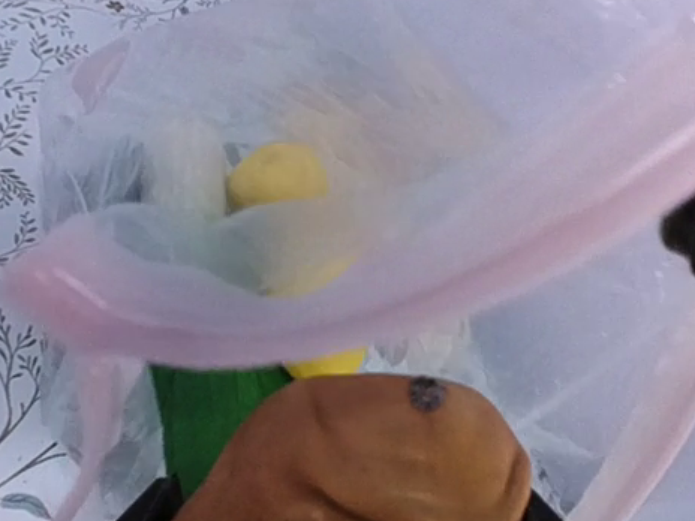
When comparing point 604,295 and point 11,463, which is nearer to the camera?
point 11,463

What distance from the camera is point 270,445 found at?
2.82 inches

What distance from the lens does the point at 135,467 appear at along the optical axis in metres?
0.224

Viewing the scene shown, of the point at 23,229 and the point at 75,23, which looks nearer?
the point at 23,229

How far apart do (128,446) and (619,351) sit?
0.414m

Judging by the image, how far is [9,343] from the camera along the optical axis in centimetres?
21.3

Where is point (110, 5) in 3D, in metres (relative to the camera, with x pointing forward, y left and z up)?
(0.345, 0.190, 0.205)

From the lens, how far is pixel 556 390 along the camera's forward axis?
0.469 m

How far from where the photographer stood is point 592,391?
1.483ft

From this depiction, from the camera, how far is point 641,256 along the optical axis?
15.71 inches

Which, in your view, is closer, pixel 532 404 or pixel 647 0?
pixel 647 0

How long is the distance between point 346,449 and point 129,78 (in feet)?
1.011

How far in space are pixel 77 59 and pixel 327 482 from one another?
1.146 feet

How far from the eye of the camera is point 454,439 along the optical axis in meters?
0.075

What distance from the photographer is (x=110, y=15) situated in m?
0.341

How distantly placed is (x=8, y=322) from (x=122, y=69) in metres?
0.185

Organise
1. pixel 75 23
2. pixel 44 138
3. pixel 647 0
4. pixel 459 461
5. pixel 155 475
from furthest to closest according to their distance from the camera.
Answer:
pixel 647 0, pixel 75 23, pixel 44 138, pixel 155 475, pixel 459 461

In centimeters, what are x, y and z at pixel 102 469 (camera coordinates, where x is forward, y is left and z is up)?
(21.5, 11.8, -10.3)

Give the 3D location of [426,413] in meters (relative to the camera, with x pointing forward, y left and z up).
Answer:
(0.077, -0.012, -0.024)

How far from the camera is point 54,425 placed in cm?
21.2

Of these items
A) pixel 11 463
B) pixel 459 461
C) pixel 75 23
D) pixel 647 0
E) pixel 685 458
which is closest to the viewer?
pixel 459 461

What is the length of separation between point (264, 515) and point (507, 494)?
3.8 cm

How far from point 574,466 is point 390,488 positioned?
0.511 metres
